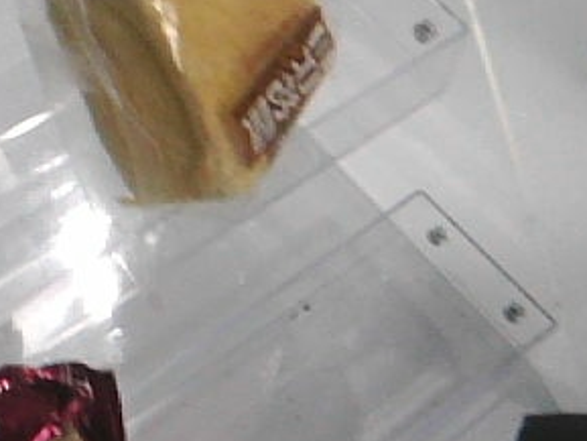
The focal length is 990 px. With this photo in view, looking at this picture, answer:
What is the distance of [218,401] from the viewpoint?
397 mm

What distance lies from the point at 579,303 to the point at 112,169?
0.238m

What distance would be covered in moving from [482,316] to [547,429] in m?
0.329

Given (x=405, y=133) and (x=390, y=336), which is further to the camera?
(x=405, y=133)

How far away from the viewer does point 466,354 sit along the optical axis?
1.372 feet

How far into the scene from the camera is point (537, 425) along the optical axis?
105mm

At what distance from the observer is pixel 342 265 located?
0.436 m

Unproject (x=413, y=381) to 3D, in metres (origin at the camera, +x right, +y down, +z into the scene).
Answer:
(0.049, 0.066, 0.409)

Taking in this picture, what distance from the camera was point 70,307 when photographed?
1.355 ft

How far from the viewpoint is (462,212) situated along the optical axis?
455 mm

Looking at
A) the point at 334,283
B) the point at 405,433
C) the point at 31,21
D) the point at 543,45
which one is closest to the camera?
the point at 31,21

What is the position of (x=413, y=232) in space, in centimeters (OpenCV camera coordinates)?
(5.3, 0.6, 44.7)

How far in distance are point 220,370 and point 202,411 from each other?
19 mm

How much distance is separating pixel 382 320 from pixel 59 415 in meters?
0.192

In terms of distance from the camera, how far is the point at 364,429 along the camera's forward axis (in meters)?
0.396

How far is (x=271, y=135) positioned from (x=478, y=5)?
28.0 cm

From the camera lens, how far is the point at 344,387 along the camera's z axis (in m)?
0.405

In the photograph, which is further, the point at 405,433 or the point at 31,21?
the point at 405,433

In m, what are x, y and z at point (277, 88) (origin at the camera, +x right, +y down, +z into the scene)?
(-0.005, -0.037, 0.283)

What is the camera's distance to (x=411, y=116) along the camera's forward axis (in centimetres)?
48.4

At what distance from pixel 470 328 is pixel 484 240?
4.5cm

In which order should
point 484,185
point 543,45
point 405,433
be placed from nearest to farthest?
point 405,433
point 484,185
point 543,45

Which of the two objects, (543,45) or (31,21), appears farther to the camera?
(543,45)
